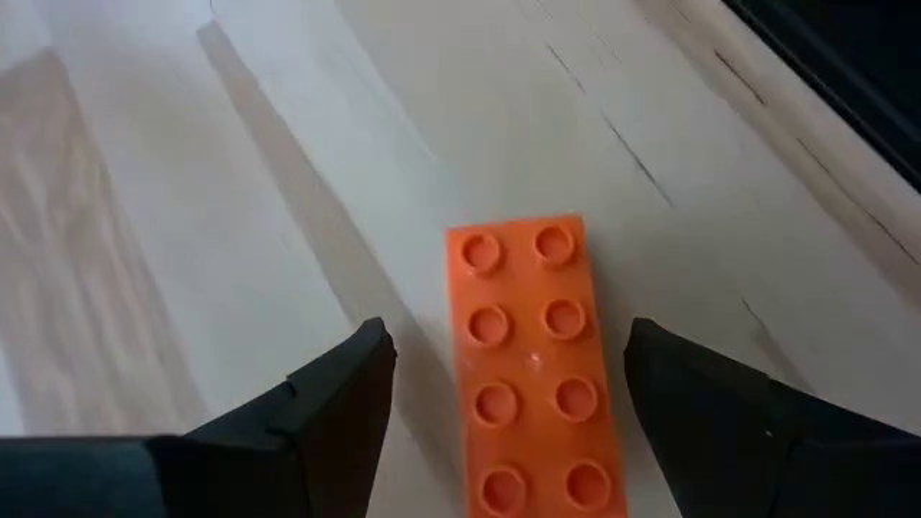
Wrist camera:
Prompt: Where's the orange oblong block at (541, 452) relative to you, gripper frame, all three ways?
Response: right 0.2 in, down 0.4 in, back 1.0 in

